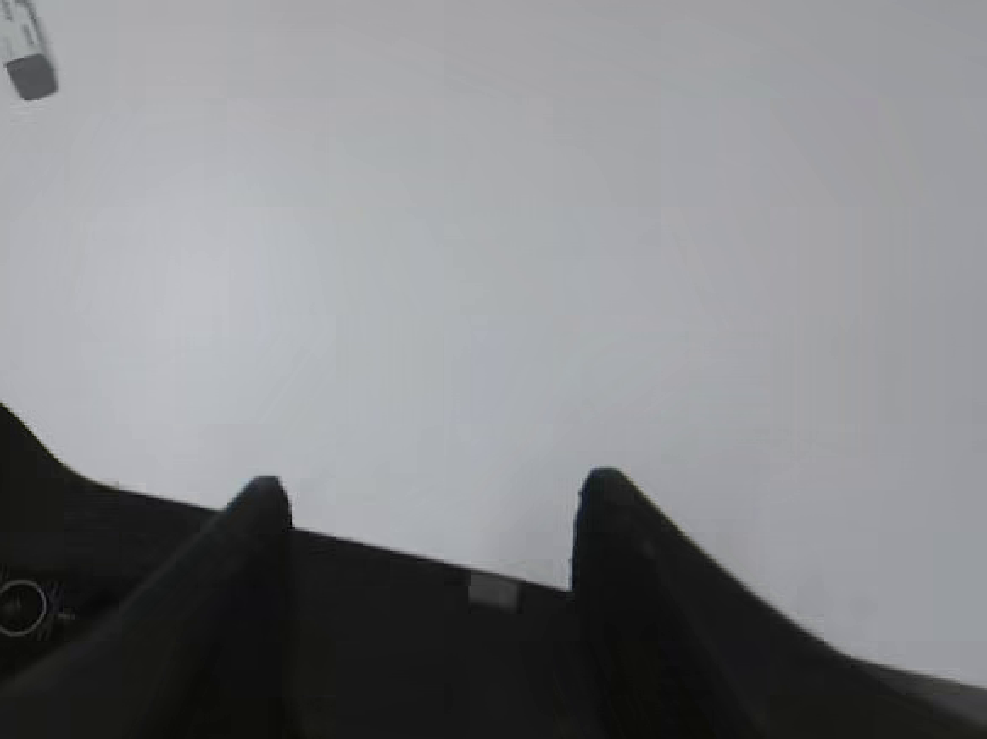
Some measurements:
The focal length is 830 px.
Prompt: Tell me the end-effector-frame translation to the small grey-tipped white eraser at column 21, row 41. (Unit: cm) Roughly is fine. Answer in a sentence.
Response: It's 16 cm left, 5 cm up and 25 cm forward.

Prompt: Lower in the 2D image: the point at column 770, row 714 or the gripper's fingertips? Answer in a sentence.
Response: In the 2D image, the point at column 770, row 714 appears lower than the gripper's fingertips.

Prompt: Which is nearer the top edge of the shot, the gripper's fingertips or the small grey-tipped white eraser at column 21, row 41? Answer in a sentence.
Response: The small grey-tipped white eraser at column 21, row 41 is nearer the top of the shot than the gripper's fingertips.

